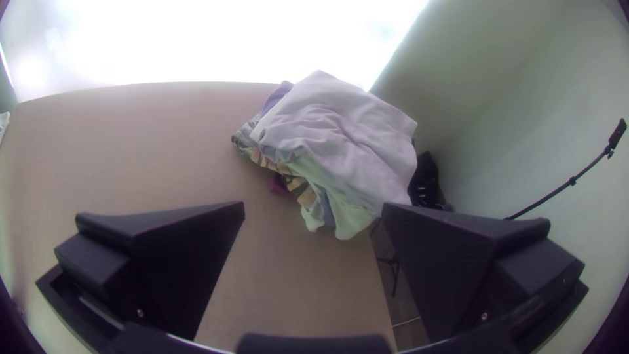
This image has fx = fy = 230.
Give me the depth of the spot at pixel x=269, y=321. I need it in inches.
11.0in
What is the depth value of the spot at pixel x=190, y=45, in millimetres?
617mm
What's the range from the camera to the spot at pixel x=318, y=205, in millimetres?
377mm
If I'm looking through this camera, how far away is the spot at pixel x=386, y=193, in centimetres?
29.6cm
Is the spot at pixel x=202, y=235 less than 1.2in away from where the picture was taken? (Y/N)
N
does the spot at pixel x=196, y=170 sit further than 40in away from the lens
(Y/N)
N
